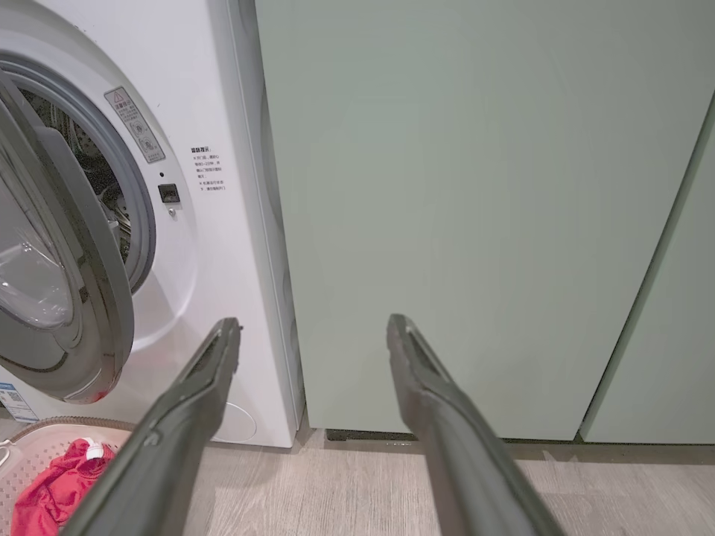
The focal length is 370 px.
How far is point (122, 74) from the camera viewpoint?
34.4cm

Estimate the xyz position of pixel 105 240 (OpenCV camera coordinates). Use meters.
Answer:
(-0.226, -0.025, 0.304)

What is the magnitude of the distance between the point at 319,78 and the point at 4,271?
0.537 m

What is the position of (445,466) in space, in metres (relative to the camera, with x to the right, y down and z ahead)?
(0.017, 0.039, 0.075)

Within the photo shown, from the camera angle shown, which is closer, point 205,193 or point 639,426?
point 205,193

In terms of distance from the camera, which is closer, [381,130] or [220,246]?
[381,130]

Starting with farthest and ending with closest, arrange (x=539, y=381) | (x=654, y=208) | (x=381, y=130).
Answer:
1. (x=539, y=381)
2. (x=654, y=208)
3. (x=381, y=130)

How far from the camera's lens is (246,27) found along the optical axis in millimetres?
355

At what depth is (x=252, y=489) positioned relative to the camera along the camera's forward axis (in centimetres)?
60.8

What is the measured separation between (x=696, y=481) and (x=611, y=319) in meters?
0.395

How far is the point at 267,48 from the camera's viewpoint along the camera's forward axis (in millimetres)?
340

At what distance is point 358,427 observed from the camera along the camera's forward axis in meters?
0.613

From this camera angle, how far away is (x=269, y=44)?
338 millimetres

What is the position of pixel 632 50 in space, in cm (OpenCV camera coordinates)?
(24.9, -19.8, 35.2)

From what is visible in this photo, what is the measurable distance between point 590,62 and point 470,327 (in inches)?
12.32

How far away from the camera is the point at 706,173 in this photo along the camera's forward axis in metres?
0.409

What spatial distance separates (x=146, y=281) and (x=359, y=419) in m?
0.395

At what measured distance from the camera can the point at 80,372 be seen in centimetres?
37.4

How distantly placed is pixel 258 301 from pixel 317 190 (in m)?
0.173

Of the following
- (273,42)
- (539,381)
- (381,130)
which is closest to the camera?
(273,42)

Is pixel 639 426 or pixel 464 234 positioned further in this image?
pixel 639 426

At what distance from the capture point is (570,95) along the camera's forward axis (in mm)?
370

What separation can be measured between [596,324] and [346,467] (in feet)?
1.489
